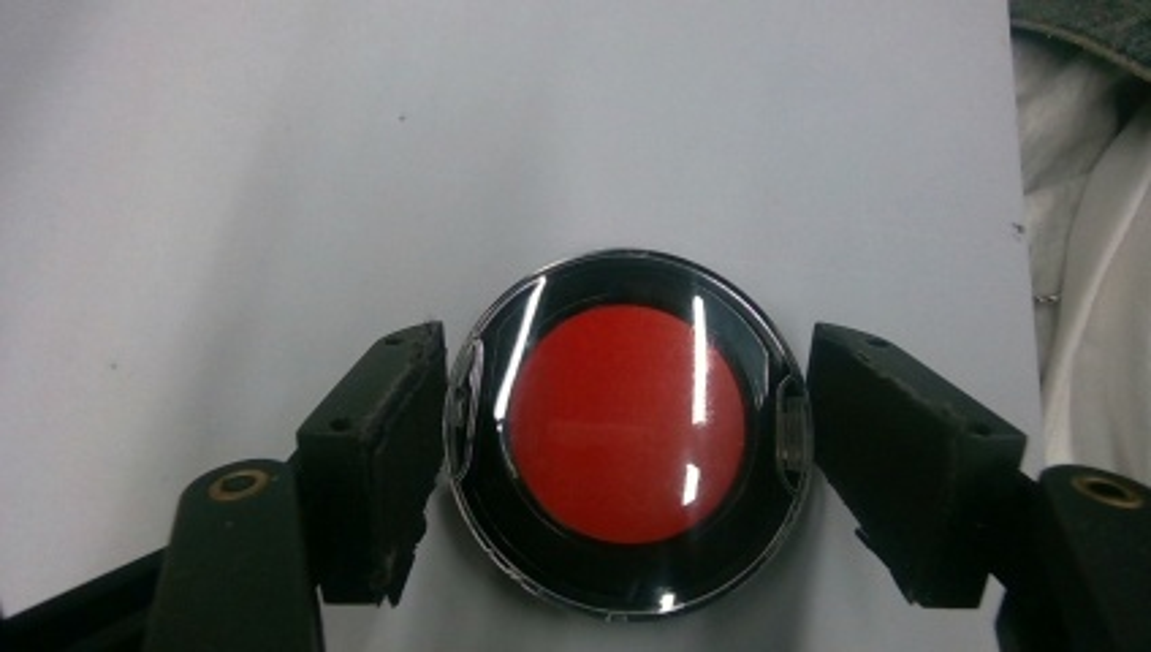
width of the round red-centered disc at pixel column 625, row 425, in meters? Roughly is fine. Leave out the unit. 0.03
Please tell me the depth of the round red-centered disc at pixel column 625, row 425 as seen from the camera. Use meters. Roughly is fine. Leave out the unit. 0.08
